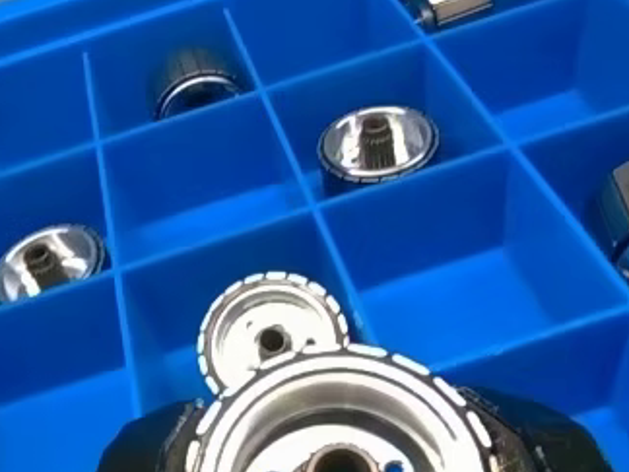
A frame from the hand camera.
In the actual world, point [416, 88] is how far from point [391, 286]?
A) 3.1 centimetres
B) 6.3 centimetres
B)
What distance separates point [131, 206] from the camera?
A) 6.2 centimetres
B) 12.1 centimetres
C) 45.4 centimetres
D) 23.4 centimetres
D)
Report the depth value at point [416, 88].
A) 24.0 centimetres
B) 47.4 centimetres
C) 66.7 centimetres
D) 33.7 centimetres
A)
Can you tell how far point [548, 33] is from the camera?
A) 40.9 centimetres
B) 24.1 centimetres
C) 69.5 centimetres
D) 14.2 centimetres
B)
